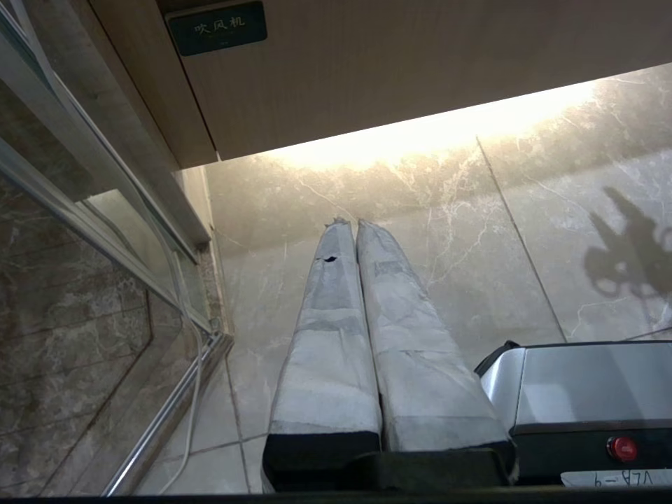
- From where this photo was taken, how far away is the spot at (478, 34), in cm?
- From the lens, the spot at (478, 34) is about 57.2 cm away.
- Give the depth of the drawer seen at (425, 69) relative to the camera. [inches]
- The drawer seen at (425, 69) has a depth from the camera of 23.9 in.
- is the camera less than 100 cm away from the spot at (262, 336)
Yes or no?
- yes
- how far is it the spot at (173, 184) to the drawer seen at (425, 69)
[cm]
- In the real scene, the spot at (173, 184) and the drawer seen at (425, 69) are separated by 37.3 cm, point to point.
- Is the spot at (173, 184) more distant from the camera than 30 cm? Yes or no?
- yes
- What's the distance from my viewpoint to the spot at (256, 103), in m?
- Looking through the camera, the spot at (256, 103) is about 0.578 m away.
